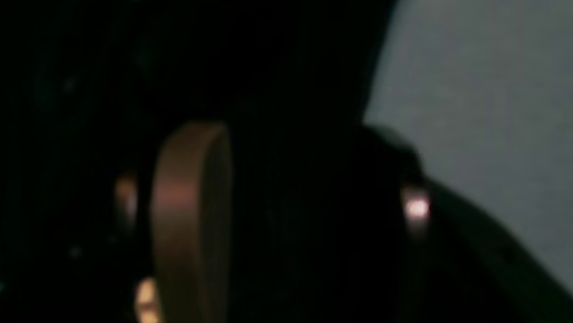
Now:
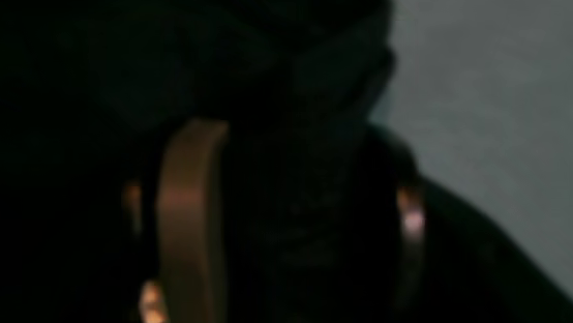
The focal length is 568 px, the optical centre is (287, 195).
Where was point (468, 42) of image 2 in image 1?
out of view
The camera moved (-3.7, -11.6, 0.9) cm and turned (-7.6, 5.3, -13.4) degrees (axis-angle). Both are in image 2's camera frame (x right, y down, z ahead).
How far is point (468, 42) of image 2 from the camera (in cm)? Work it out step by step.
Match in image 1: out of view, so can't triangulate
Depth ≈ 10.4 cm
